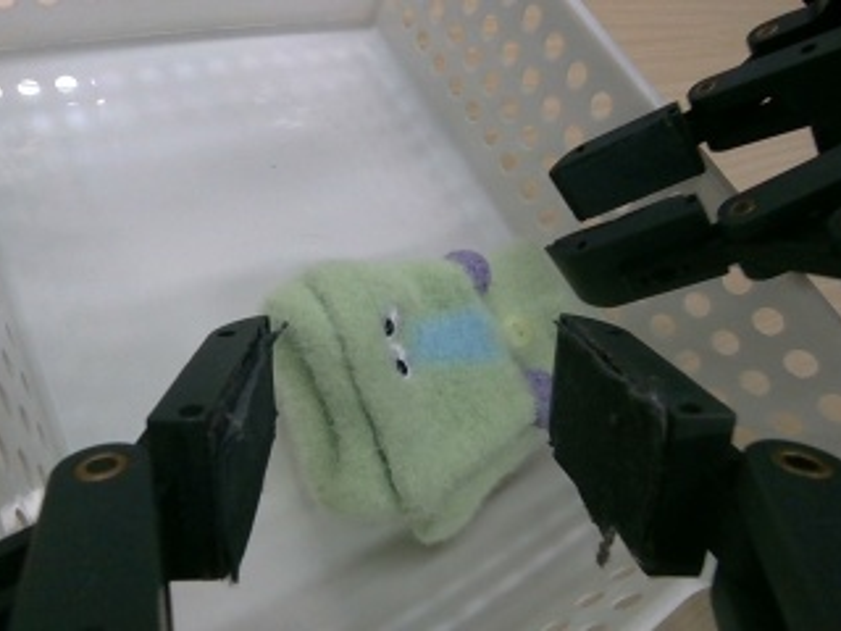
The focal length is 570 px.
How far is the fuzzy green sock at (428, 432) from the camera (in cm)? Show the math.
True span ≈ 8.0 cm
Endpoints: (414, 264), (437, 539)
Span in the image = √((437 − 414)² + (539 − 264)²) = 276 px
Distance = focal length × true span / span in the image = 570 × 8.0 / 276 = 16.5 cm
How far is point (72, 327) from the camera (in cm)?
18.3
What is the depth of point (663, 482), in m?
0.07
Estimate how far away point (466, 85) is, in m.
0.25
